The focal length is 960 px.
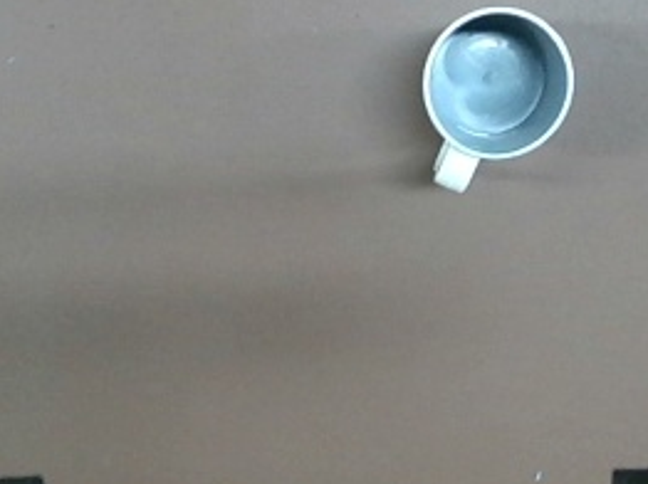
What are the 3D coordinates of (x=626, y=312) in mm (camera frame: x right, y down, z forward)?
(199, 46, 623)

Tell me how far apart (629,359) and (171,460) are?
0.317m

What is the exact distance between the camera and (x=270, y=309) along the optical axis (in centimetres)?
65.3

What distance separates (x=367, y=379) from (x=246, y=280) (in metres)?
0.105

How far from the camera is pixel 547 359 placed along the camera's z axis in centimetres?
63.6

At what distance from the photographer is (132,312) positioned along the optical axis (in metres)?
0.666

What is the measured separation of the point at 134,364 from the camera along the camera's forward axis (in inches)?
26.49

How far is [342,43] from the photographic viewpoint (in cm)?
61.0

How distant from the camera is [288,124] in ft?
2.053

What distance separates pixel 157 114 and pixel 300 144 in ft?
0.318

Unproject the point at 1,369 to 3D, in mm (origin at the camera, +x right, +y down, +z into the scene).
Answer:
(-220, 85, 686)

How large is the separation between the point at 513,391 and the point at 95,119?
0.331 metres

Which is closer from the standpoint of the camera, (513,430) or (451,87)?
(451,87)

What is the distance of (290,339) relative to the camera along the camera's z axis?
2.151ft

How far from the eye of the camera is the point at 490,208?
2.035 feet

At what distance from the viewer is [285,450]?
0.672 m

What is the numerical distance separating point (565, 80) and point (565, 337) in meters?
0.178

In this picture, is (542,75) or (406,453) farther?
(406,453)

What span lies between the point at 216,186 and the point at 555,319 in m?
0.240

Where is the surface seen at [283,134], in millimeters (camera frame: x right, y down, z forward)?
(-26, -71, 628)

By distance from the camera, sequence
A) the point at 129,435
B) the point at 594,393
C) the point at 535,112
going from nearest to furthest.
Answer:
the point at 535,112 < the point at 594,393 < the point at 129,435

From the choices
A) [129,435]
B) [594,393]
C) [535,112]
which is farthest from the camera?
[129,435]
